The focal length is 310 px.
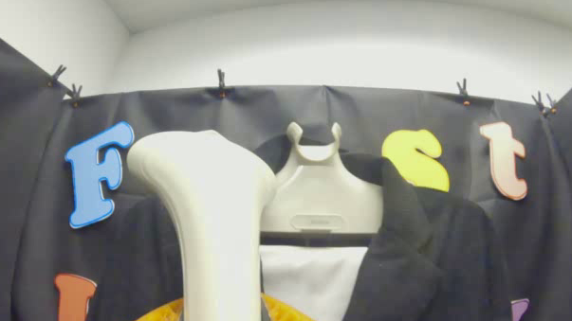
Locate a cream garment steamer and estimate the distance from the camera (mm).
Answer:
(212, 275), 109 mm

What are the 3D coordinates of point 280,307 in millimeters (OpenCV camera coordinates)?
(0, 73, 119)

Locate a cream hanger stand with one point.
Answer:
(319, 194)

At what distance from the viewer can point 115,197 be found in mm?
704

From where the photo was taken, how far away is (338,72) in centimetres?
129.4

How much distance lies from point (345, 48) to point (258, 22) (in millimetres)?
616

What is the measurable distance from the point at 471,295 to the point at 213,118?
2.821ft

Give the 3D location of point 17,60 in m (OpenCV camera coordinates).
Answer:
(-0.816, -0.394, 0.629)

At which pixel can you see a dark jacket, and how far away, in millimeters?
[430, 275], 213 millimeters

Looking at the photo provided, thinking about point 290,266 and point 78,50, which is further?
point 78,50

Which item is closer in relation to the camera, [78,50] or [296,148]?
[296,148]

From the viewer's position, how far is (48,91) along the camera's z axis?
0.791 metres

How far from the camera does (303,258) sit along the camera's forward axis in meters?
0.234

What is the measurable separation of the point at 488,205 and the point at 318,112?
589 millimetres

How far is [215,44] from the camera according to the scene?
1.607m

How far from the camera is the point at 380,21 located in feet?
4.804

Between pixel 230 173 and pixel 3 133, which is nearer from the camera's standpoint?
pixel 230 173

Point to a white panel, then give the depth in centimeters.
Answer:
(312, 282), 22.2 centimeters

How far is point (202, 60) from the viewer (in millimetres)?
1552

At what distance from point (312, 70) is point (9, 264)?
1.420 m

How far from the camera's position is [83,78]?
1429 millimetres
